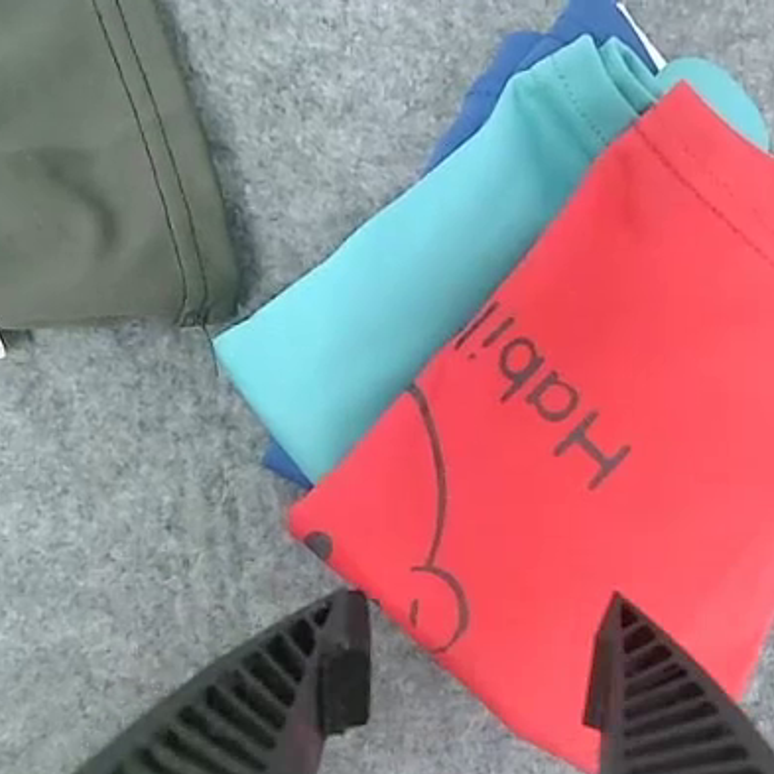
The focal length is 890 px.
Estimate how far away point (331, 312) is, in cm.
25.5
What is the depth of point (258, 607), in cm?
28.8
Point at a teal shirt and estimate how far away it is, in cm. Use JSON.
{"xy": [325, 355], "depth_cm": 25.7}
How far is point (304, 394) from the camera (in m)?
0.258
